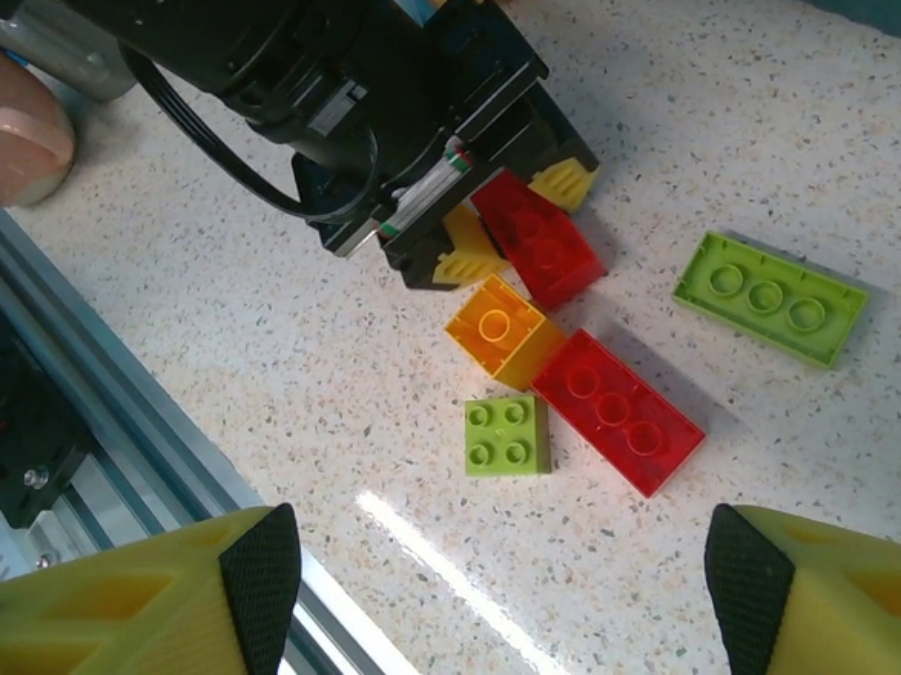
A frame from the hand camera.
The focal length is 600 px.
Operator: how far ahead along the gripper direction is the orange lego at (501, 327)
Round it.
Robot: Around 14 cm forward.
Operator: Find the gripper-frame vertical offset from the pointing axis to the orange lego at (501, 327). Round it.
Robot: It's 4 cm down.
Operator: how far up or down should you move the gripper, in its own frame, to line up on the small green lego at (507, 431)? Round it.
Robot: Move 8 cm down.
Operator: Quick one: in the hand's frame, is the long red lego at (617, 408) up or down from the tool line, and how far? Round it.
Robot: Move the gripper 6 cm down.
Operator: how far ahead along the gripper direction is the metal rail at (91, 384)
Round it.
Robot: Around 25 cm forward.
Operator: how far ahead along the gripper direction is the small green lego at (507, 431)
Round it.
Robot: Around 13 cm forward.
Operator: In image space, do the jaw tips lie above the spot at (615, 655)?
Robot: Yes.
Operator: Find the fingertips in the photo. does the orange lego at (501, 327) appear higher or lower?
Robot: The orange lego at (501, 327) is higher in the photo.
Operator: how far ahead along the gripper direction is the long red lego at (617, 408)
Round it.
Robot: Around 12 cm forward.
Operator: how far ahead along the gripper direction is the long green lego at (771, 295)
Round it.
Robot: Around 14 cm forward.
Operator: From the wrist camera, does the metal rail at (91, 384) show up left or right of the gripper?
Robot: Left, as far as I can tell.
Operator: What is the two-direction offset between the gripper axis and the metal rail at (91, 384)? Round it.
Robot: Go 26 cm left and 14 cm down.
